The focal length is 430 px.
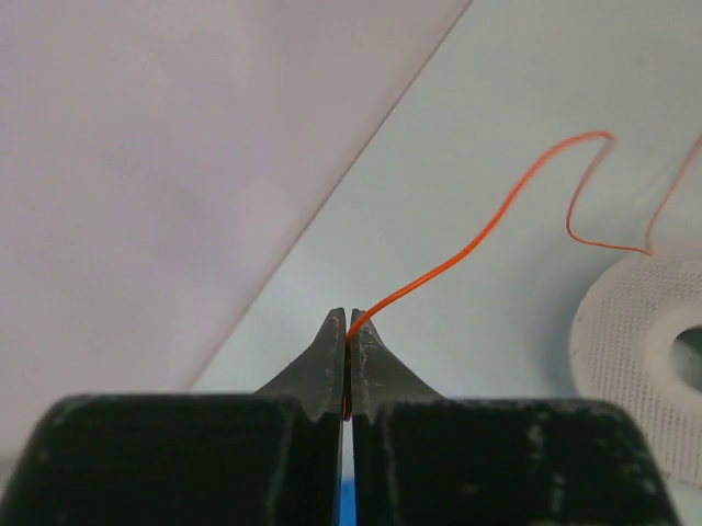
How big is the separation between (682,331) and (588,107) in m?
0.268

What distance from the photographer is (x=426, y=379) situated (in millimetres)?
503

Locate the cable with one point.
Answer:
(485, 232)

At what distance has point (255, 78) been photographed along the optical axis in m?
0.454

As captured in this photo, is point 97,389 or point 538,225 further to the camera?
point 97,389

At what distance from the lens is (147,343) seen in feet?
1.869

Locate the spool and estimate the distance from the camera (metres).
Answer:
[647, 362], 0.348 metres

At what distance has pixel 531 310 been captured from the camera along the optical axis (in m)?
0.462

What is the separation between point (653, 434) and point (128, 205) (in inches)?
20.54

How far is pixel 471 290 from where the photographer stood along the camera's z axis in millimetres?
499

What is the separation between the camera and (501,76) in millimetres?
539

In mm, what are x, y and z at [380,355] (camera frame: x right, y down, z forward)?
(6, 21, 101)

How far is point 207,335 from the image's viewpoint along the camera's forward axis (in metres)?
0.641

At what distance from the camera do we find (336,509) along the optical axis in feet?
0.248

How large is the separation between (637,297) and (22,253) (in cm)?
55.8

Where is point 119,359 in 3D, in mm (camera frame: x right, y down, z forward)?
(-307, 122, 554)

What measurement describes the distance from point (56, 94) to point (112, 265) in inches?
7.38

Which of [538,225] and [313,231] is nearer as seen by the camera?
[538,225]

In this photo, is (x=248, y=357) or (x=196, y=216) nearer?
(x=196, y=216)
